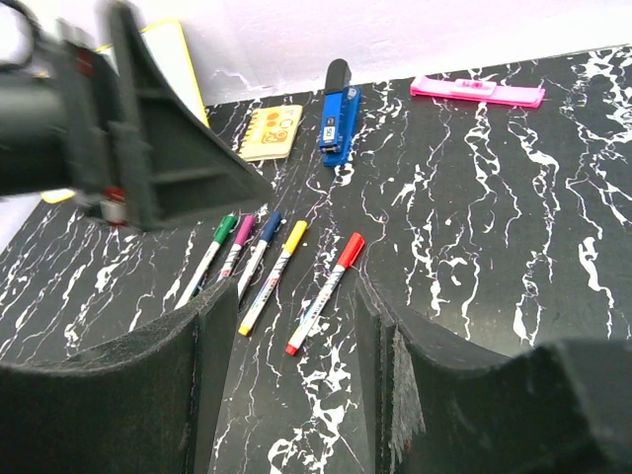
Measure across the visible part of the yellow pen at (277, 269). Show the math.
Real size: about 14.1 cm
Endpoints: (242, 334), (304, 221)
Size in pixels = sqrt((304 - 242)^2 + (334 - 221)^2) = 129 px
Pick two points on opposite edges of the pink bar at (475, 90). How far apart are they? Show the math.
Real size: about 15.9 cm
Endpoints: (411, 84), (542, 97)
Size in pixels = sqrt((542 - 411)^2 + (97 - 84)^2) = 132 px
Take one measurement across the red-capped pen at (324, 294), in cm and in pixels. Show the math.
Real size: about 13.8 cm
Endpoints: (290, 353), (360, 235)
Size in pixels = sqrt((360 - 290)^2 + (353 - 235)^2) = 137 px
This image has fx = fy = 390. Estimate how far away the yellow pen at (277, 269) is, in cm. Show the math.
Distance from the camera = focal length * real size / size in pixels = 390 * 14.1 / 129 = 42.6 cm
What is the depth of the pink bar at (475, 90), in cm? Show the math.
Distance from the camera = focal length * real size / size in pixels = 390 * 15.9 / 132 = 47.0 cm
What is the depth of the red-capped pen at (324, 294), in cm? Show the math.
Distance from the camera = focal length * real size / size in pixels = 390 * 13.8 / 137 = 39.3 cm
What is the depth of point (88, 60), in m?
0.177
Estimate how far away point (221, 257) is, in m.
0.468
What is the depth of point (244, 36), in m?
0.589
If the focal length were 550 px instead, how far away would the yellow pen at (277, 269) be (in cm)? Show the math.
Distance from the camera = focal length * real size / size in pixels = 550 * 14.1 / 129 = 60.1 cm
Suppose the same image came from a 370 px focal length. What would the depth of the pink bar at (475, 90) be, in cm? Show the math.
Distance from the camera = focal length * real size / size in pixels = 370 * 15.9 / 132 = 44.6 cm
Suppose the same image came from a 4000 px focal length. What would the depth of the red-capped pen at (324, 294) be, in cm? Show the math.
Distance from the camera = focal length * real size / size in pixels = 4000 * 13.8 / 137 = 402.9 cm
